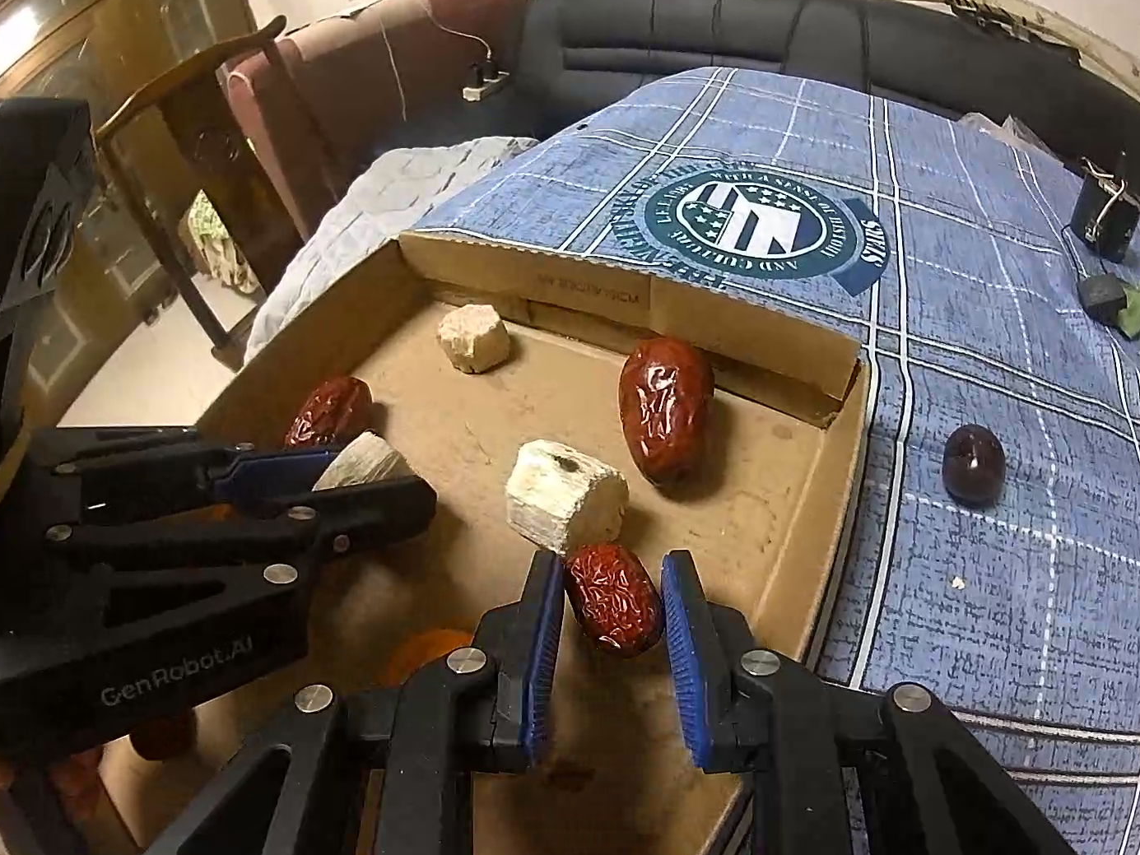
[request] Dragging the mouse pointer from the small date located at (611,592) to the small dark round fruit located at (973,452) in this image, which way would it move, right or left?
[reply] right
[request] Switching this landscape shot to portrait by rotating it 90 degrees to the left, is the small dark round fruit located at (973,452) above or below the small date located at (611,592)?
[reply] above
